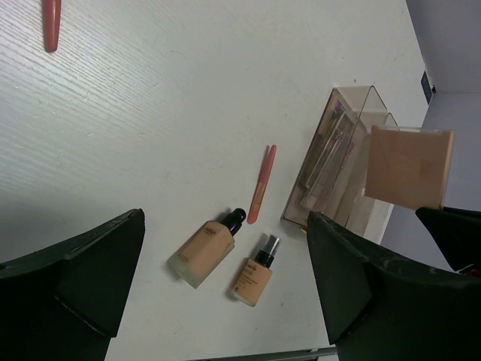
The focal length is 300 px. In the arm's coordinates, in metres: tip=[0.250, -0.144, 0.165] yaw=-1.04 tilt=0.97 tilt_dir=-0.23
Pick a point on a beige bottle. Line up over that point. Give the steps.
Beige bottle: at (211, 244)
Spot straight below the gripper: (106, 172)
Error right in the picture ≈ 0.091 m
Error up in the picture ≈ -0.088 m
Picture right, in the arm's axes = (cos(yaw), sin(yaw)) = (cos(-1.04), sin(-1.04)) = (0.506, -0.862)
Picture up, in the arm's axes = (-sin(yaw), cos(yaw)) = (0.862, 0.506)
Move = error right × picture right + error up × picture up = 0.091 × (0.506, -0.862) + (-0.088) × (0.862, 0.506) = (-0.030, -0.123) m
Target = tip + move = (0.250, -0.144) + (-0.030, -0.123) = (0.220, -0.267) m
Distance to move = √((-0.030)² + (-0.123)²) = 0.127 m
Lined up before the move (within 0.02 m)? 0.127 ≥ 0.02, so no
